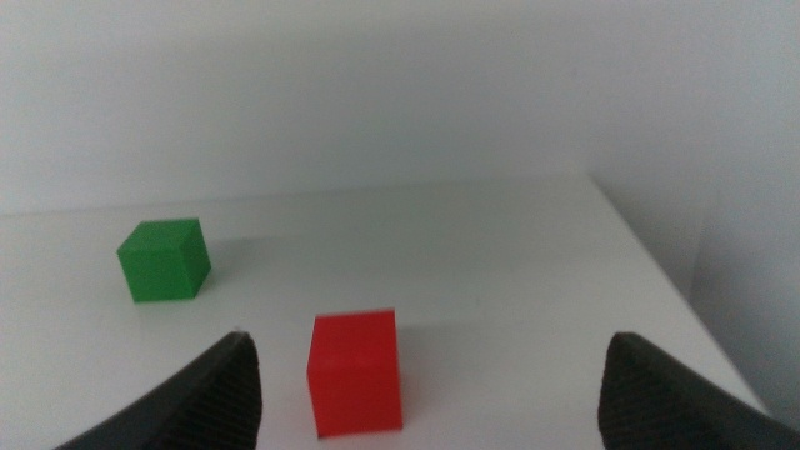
the green cube at (x=164, y=260) physical width: 7.0 cm
straight-line distance the red cube at (x=356, y=373) to the green cube at (x=164, y=260): 22.5 cm
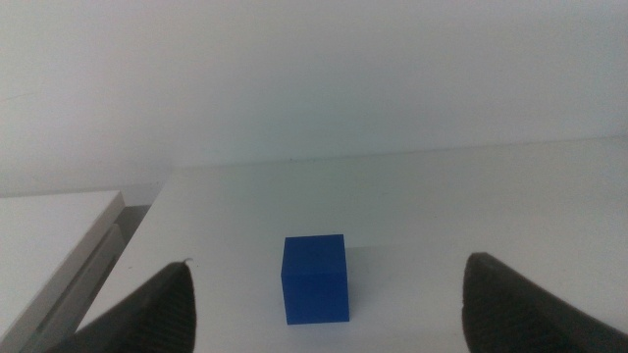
the blue cube physical width: 4.9 cm
straight-line distance the blue cube at (x=316, y=279) to the white ledge at (x=49, y=244): 32.8 cm
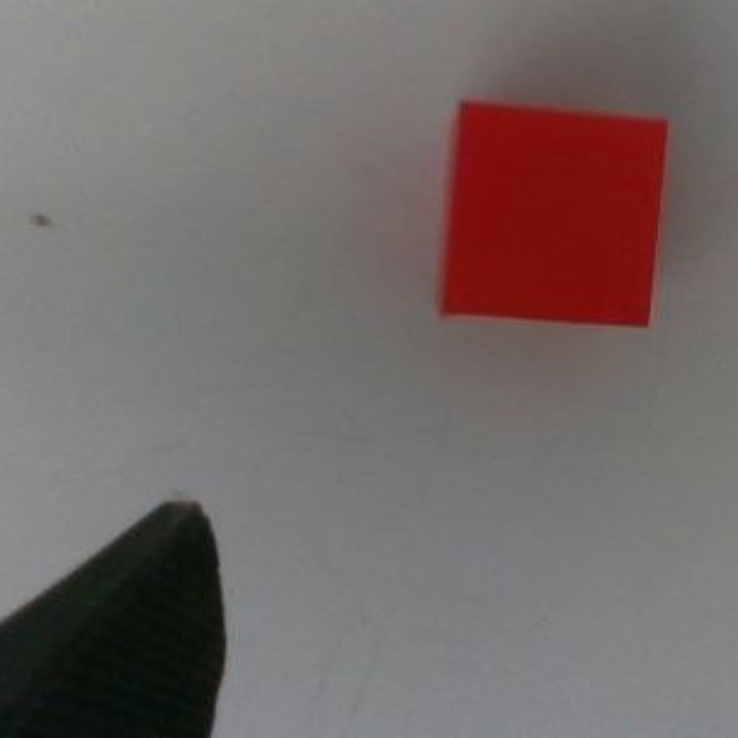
the red cube physical width: 4.9 cm
